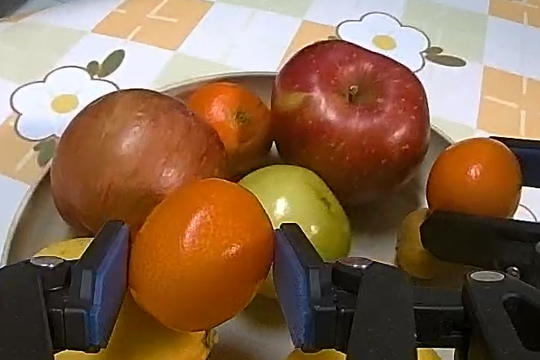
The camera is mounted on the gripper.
<question>Compared with the red apple at pixel (348,117), is the beige plate at pixel (253,344) further right or left in the photo?</question>
<answer>left</answer>
<question>When the orange at pixel (203,248) is moved to the red apple at pixel (348,117), does it go right or left in the photo?</question>
<answer>right</answer>
<question>Quick one: in the image, is the red apple at pixel (348,117) down or up from the orange at pixel (203,248)?</question>
<answer>up</answer>
